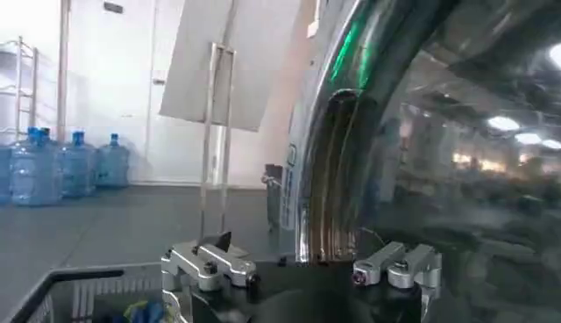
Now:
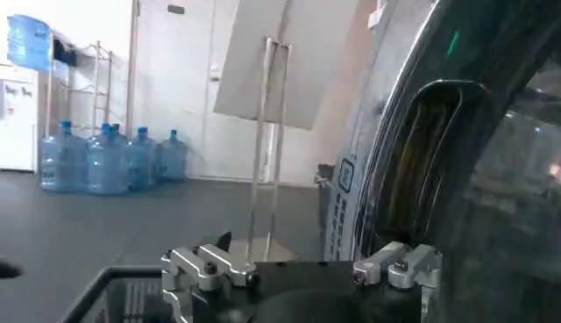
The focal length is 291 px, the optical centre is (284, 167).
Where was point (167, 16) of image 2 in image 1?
[103, 14]
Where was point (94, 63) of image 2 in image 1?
[15, 61]
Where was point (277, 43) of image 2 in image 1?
[222, 48]
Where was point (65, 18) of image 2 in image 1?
out of view
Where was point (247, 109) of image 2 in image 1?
[194, 111]
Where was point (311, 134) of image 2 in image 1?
[258, 136]
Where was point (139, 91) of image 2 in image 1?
[73, 93]
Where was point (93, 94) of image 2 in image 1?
[15, 95]
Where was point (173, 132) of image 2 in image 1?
[114, 136]
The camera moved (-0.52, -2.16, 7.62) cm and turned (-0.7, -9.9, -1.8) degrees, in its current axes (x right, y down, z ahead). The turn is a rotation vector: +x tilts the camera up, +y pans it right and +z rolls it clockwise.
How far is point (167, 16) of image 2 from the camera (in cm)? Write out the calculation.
In image 1: (103, 14)
Lens distortion: small
Without the rotation = (103, 14) rotated by (0.7, 9.9, 1.8) degrees = (170, 18)
Shift in x = 170 − 167 = 3 px, too small to triangulate
Depth by eye ≈ 326.3 cm
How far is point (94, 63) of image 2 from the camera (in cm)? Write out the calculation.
In image 1: (15, 61)
Lens distortion: small
Without the rotation = (15, 61) rotated by (0.7, 9.9, 1.8) degrees = (98, 64)
Shift in x = 98 − 94 = 4 px, too small to triangulate
Depth by eye ≈ 303.5 cm
